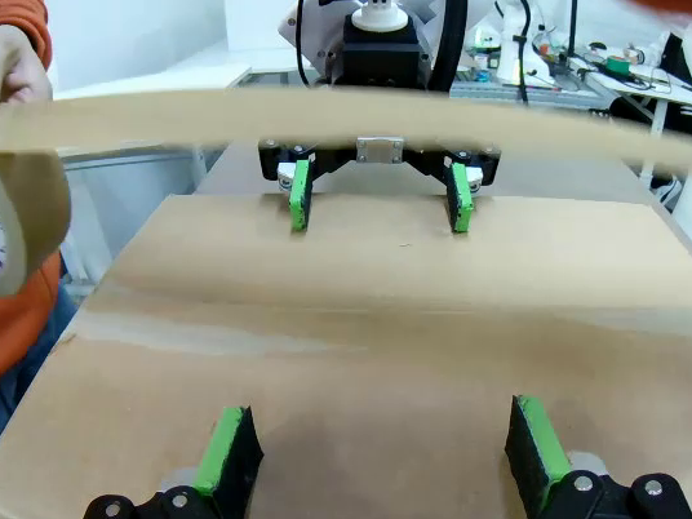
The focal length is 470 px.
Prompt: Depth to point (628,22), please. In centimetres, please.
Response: It's about 244.0 centimetres away.

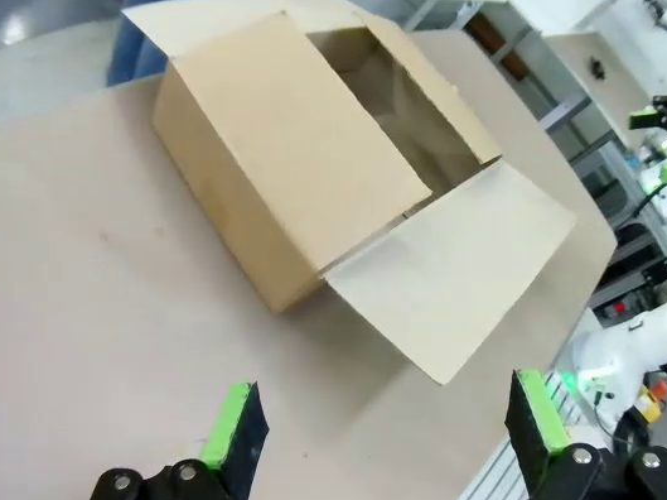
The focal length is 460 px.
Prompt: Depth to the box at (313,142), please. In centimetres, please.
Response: It's about 38.7 centimetres away.

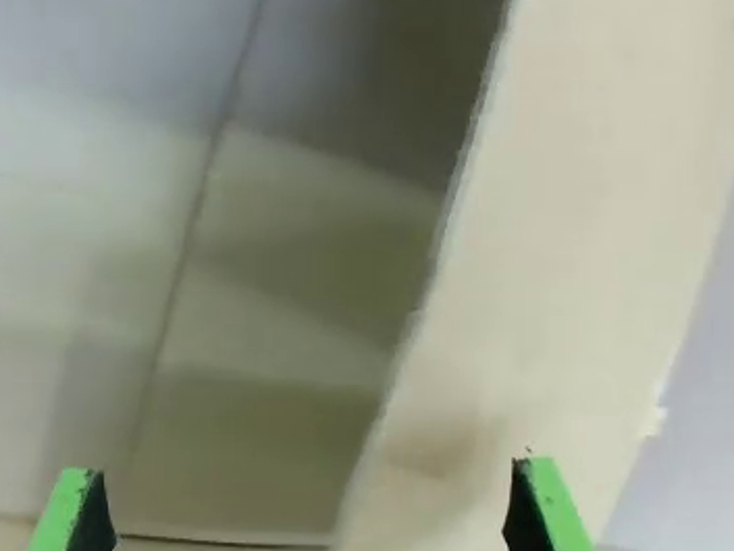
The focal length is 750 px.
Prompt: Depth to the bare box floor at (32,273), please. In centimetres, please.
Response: It's about 22.7 centimetres away.

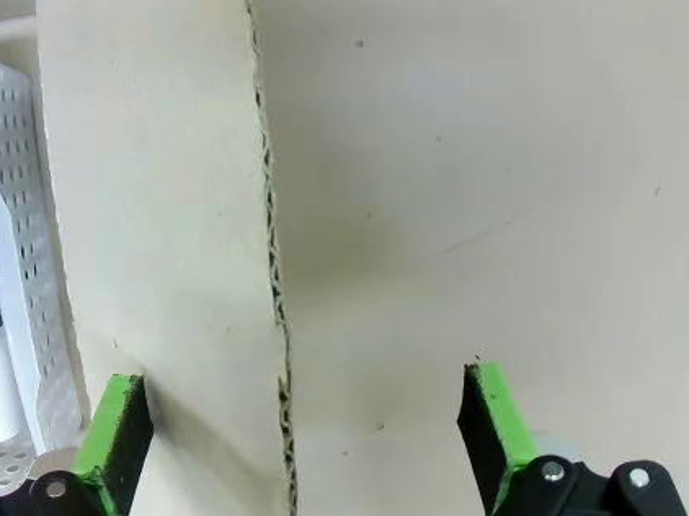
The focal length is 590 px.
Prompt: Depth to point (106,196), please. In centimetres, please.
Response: It's about 14.2 centimetres away.

